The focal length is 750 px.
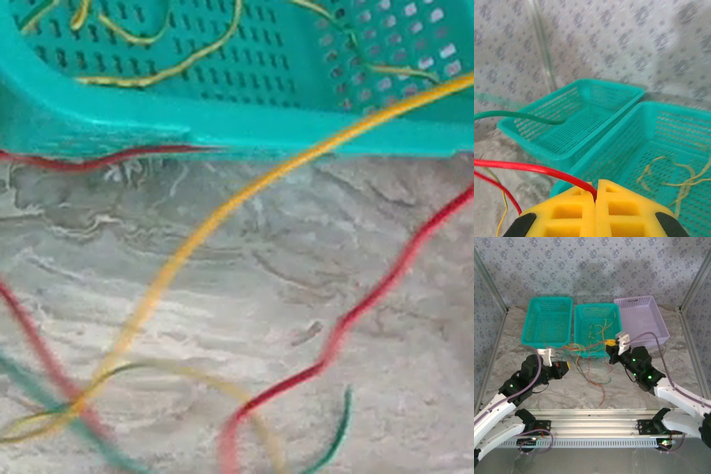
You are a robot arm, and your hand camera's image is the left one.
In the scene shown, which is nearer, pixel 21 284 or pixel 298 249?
pixel 21 284

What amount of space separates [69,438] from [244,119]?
0.14 metres

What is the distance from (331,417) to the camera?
0.37 m

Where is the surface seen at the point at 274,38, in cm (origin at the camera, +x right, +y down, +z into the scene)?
(2.2, -11.4, 43.6)

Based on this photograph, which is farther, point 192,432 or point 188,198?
point 188,198

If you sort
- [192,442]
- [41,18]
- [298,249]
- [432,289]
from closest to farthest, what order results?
1. [192,442]
2. [41,18]
3. [298,249]
4. [432,289]

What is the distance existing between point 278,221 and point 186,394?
4.28 inches

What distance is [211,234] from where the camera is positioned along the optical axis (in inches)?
14.53

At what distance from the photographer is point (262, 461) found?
34.1cm

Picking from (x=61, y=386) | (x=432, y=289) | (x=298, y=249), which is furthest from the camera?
(x=432, y=289)

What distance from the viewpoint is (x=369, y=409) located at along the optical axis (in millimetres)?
385

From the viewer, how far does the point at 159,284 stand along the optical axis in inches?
13.57

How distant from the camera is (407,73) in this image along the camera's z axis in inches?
14.51

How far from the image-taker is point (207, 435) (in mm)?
331

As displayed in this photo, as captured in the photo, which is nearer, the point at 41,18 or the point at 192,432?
the point at 192,432

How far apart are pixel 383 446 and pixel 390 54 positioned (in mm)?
211

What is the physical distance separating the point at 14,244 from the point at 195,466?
0.386ft

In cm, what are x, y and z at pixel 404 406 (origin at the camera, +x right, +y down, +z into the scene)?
(9.1, 9.2, 39.9)

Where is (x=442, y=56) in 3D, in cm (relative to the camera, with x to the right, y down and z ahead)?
(10.8, -9.6, 38.7)

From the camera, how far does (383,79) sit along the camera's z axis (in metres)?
0.41

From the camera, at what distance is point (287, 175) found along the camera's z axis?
0.41m

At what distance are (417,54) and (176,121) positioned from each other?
200 mm

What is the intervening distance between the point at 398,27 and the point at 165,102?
207 millimetres
